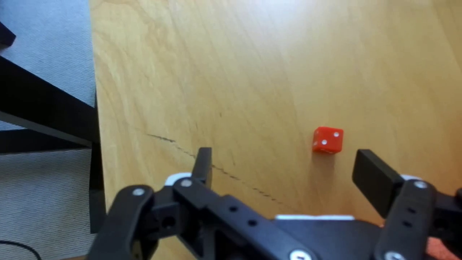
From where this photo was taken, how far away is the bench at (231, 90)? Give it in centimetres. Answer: about 19.6 cm
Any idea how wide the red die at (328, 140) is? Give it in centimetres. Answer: about 1.8 cm
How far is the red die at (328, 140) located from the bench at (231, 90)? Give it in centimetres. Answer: about 7.6 cm
